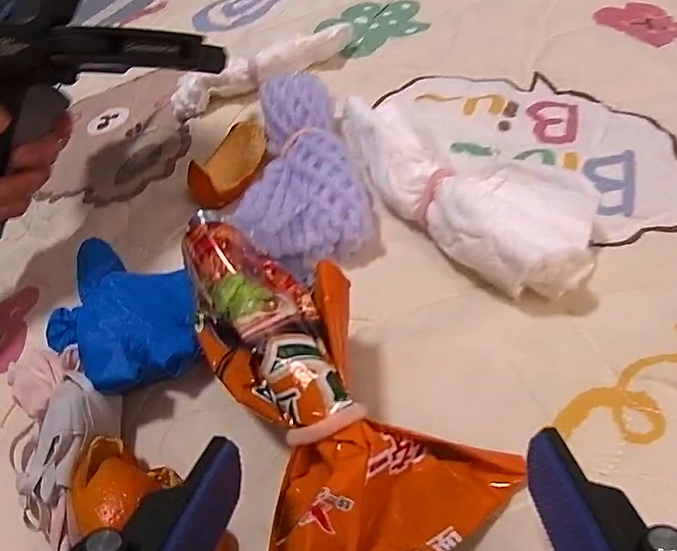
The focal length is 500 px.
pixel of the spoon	Not in this picture
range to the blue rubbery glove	20.4 centimetres
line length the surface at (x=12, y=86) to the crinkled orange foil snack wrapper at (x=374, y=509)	25.1 centimetres
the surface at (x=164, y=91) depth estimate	40.4 centimetres
